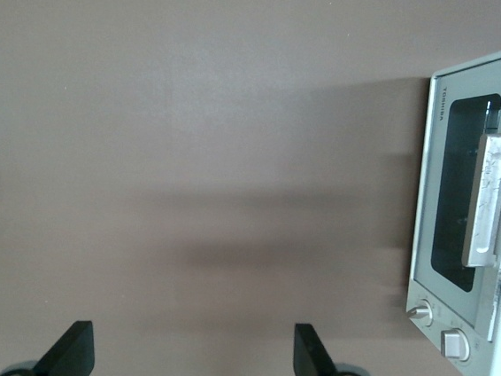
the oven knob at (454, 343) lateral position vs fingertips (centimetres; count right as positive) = +28
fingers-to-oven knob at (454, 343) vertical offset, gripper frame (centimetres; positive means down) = +14
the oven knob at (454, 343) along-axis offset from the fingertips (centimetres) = 23
